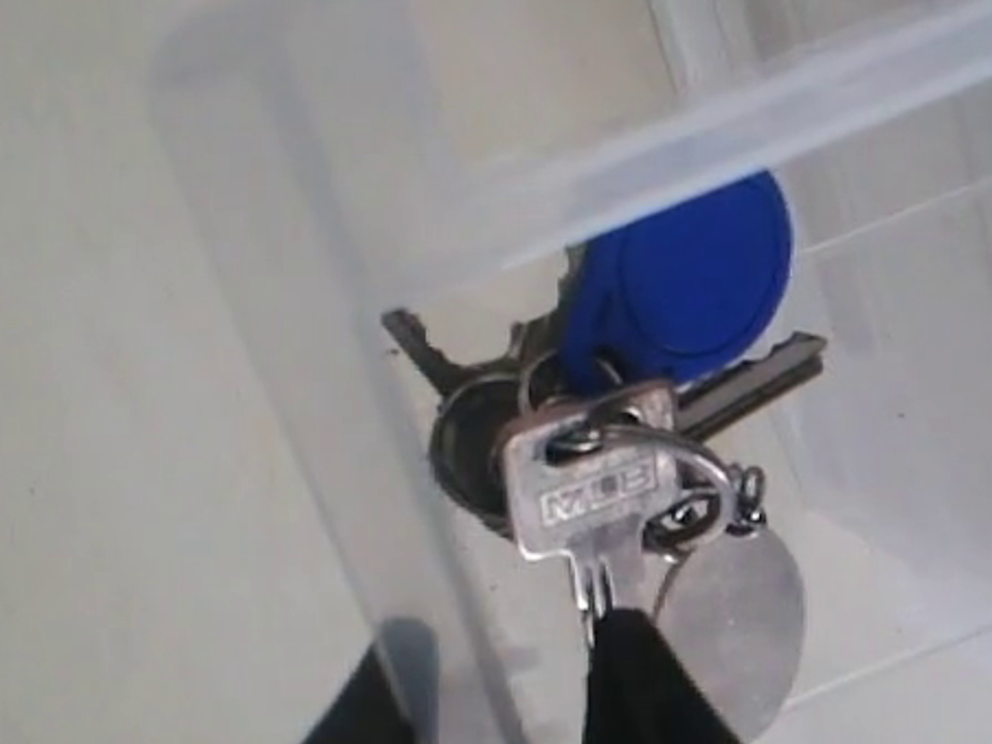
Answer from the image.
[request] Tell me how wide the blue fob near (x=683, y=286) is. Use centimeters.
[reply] 2.4 cm
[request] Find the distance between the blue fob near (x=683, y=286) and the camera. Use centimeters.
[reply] 14.6 cm
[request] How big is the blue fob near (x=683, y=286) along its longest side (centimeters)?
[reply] 3.4 cm
